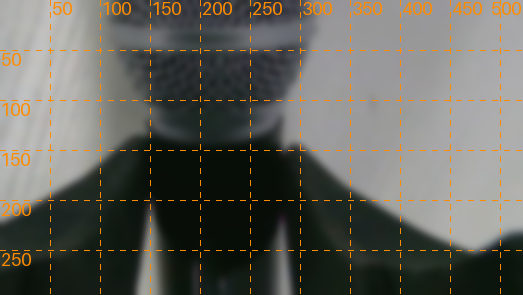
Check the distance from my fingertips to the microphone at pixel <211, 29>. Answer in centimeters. About 4.7cm.
